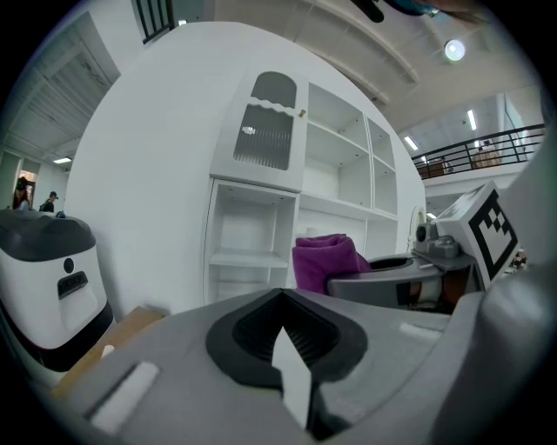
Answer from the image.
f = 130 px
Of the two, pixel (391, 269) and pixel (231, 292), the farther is pixel (231, 292).
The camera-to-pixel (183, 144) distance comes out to 52.6 cm.
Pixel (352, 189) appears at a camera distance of 68.2 cm.
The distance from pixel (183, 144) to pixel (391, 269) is 86.5 cm.
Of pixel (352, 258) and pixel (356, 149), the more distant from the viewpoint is pixel (356, 149).
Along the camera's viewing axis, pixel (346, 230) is 81.8 cm out.
